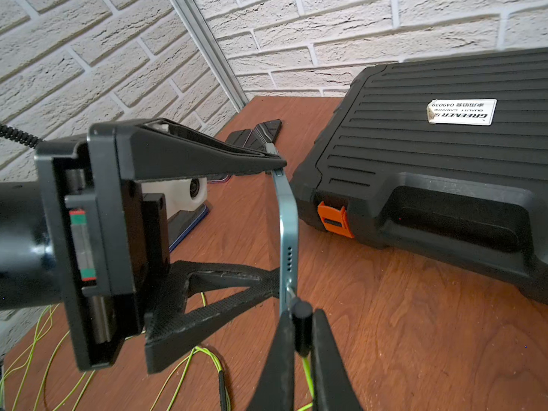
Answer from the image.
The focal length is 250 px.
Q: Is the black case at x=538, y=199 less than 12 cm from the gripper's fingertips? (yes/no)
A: No
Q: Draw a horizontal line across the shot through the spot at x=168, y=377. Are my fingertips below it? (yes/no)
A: No
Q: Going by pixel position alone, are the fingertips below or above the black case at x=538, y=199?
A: Below
